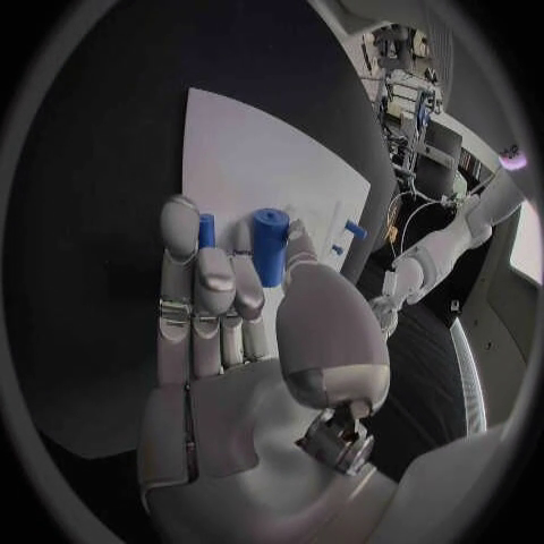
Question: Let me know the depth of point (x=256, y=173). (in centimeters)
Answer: 12.5cm.

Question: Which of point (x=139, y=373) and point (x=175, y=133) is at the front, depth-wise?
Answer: Point (x=175, y=133).

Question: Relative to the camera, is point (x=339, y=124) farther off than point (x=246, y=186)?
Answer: Yes.

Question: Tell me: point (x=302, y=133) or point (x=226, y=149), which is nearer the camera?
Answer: Point (x=226, y=149).

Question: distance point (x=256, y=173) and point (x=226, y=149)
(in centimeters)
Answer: 3.4cm.

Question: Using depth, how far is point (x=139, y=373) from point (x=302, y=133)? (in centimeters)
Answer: 29.2cm.

